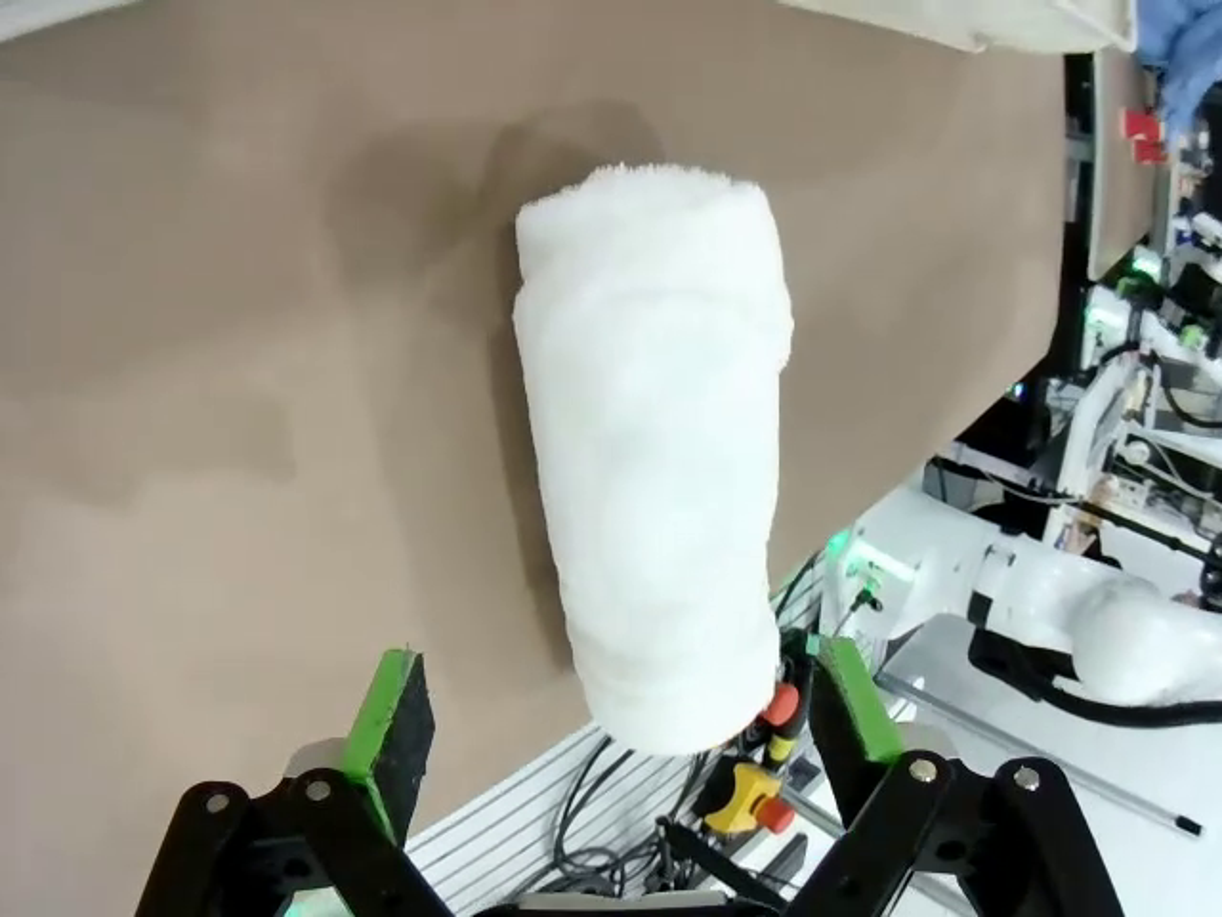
Question: Let's figure out how wide the white towel at pixel [653, 537] is.
Answer: Roughly 8.0cm

Question: camera to the white towel at pixel [653, 537] distance pls
Answer: Roughly 21.7cm

